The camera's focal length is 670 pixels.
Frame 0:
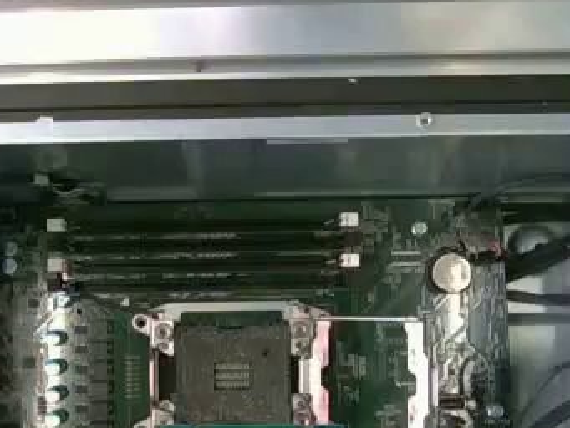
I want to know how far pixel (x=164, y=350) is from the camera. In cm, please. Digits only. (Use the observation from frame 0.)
33.2

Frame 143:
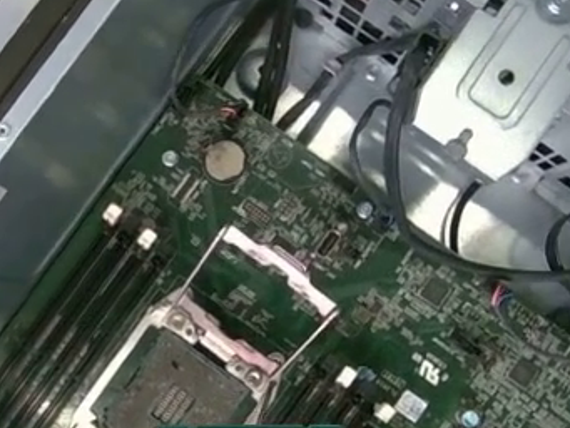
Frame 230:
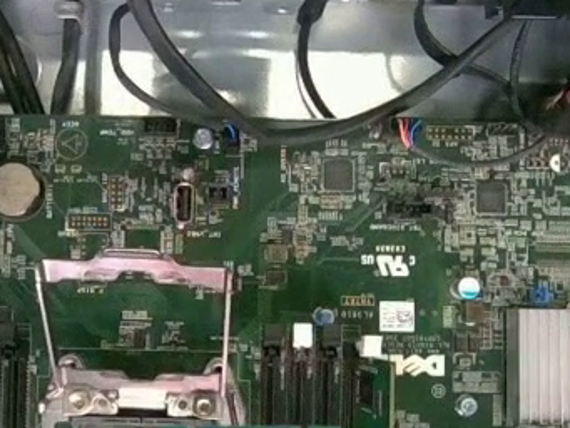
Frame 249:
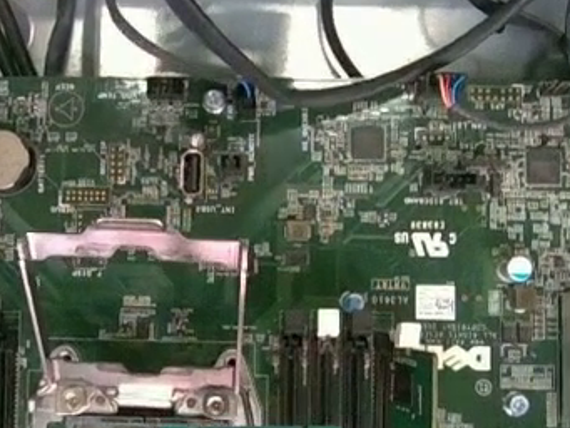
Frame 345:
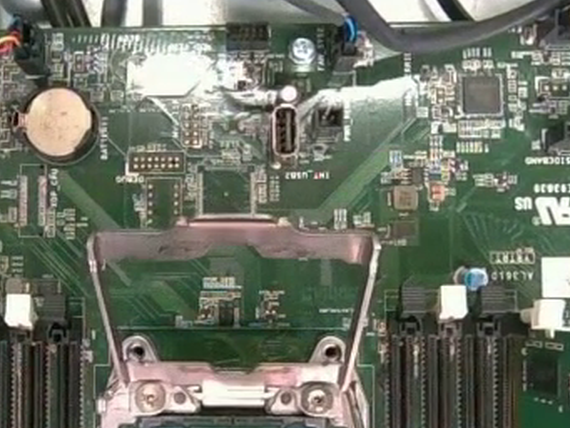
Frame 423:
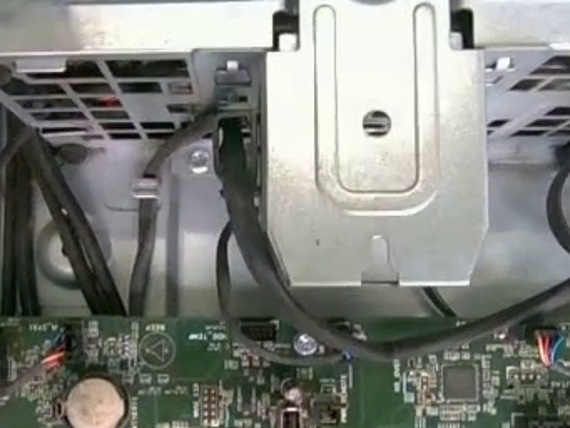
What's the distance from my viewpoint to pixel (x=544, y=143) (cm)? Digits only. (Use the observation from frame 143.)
33.2

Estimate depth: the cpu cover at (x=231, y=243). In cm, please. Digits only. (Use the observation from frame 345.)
18.7

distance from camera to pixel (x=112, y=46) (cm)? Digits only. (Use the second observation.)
21.8

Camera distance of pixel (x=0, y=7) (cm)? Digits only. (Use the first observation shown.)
38.1

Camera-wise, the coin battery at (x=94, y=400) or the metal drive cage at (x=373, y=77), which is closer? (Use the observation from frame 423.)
metal drive cage

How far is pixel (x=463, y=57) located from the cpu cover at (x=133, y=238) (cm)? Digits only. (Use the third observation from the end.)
13.1

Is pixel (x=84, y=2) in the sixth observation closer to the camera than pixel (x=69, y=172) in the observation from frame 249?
yes

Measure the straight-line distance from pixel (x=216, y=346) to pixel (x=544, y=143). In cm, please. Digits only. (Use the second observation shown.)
18.3

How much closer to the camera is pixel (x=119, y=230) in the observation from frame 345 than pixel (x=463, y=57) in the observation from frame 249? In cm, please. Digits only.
5.5

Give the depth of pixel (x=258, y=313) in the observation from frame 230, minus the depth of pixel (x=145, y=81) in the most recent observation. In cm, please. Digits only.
7.6

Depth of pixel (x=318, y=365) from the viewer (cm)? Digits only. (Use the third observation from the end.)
21.4

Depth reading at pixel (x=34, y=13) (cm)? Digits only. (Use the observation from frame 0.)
38.2

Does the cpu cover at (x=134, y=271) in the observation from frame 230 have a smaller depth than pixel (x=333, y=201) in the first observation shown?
yes

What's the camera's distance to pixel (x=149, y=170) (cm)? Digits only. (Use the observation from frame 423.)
23.8

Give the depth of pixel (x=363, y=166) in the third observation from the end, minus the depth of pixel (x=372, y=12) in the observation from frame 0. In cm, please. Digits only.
-17.0

